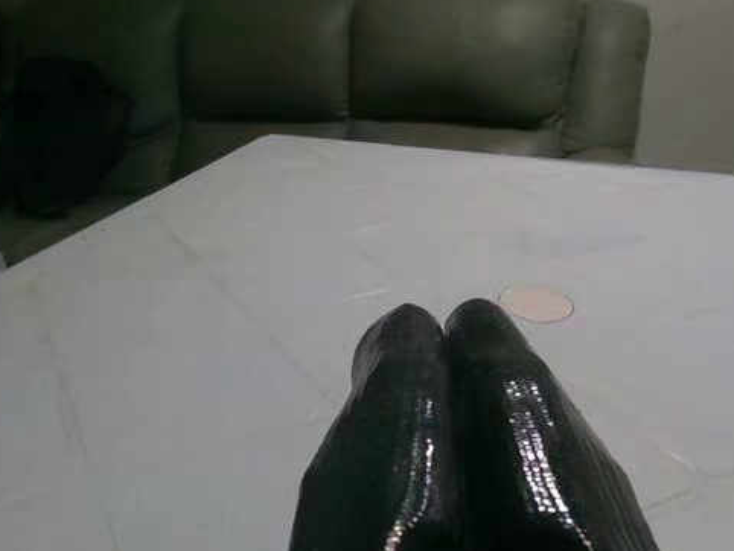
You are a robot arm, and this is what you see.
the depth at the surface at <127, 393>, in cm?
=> 30.5 cm.
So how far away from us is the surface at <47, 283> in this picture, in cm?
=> 42.0 cm.
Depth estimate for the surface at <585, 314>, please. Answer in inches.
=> 14.6 in.
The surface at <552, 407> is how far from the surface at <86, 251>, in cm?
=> 46.4 cm.
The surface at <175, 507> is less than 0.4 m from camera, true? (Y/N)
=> Y.
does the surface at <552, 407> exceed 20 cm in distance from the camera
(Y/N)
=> N.
